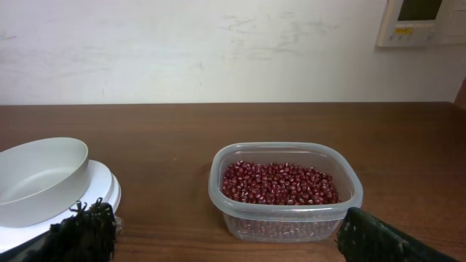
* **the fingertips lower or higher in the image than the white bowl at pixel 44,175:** Lower.
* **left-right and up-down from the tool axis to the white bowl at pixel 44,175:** 25 cm left, then 12 cm down.
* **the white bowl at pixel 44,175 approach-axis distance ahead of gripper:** 19 cm.
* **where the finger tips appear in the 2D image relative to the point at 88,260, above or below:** Above.
